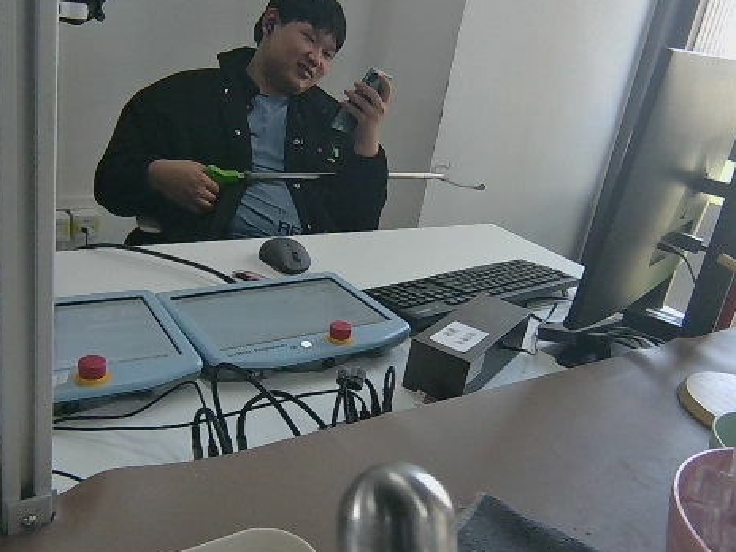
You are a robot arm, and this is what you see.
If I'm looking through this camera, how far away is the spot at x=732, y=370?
around 89.8 cm
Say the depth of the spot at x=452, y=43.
around 220.1 cm
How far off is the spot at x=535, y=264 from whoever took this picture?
around 142.5 cm
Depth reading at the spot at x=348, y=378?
around 74.3 cm
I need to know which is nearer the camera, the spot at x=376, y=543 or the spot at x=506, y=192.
the spot at x=376, y=543
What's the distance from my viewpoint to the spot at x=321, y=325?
around 98.6 cm
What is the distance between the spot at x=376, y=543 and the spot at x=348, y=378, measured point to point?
around 60.6 cm
